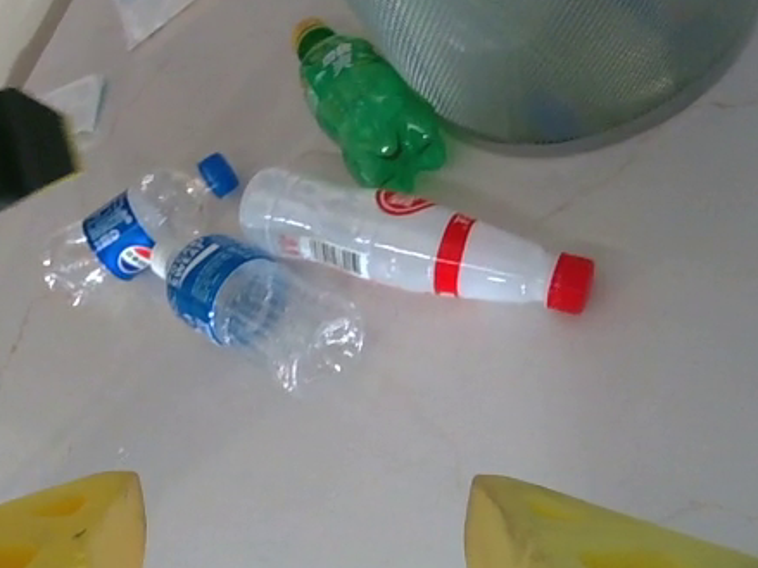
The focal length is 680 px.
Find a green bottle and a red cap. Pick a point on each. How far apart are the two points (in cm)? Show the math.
Green bottle: at (385, 126), depth ≈ 40.4 cm
Red cap: at (572, 280), depth ≈ 33.7 cm
Difference in the image plane ≈ 12.3 cm
Depth difference = 40.4 − 33.7 = 6.7 cm
Distance = √(difference in the image plane² + depth difference²) = √(12.3² + 6.7²) = 14.0 cm
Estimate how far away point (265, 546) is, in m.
0.39
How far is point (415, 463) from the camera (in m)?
0.37
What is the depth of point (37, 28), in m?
0.80
